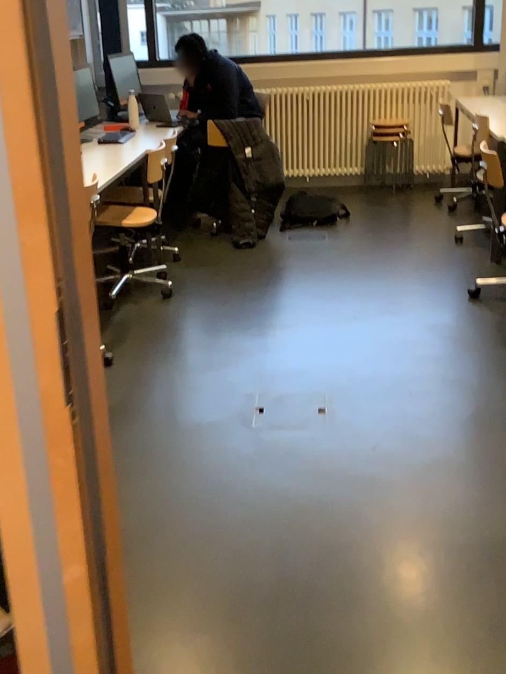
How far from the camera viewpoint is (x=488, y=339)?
12.8 feet

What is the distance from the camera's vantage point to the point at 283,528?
255cm

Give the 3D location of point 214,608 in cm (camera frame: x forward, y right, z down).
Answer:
(221, -10, 70)

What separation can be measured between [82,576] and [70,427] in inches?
9.6

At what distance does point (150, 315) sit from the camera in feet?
14.2

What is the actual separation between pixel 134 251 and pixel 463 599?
10.1 ft

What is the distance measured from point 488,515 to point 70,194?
187cm

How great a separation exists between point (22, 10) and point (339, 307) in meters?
3.45

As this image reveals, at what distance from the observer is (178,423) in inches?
128

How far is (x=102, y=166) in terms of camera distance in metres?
4.34

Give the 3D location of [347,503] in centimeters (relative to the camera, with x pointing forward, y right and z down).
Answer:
(266, 29, 51)

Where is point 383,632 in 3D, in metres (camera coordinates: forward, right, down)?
(2.12, 0.32, 0.72)

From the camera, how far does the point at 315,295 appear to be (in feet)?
14.9

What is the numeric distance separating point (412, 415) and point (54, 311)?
2270mm

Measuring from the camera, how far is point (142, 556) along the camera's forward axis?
2452mm

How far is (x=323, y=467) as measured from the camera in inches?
113

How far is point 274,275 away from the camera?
489 cm
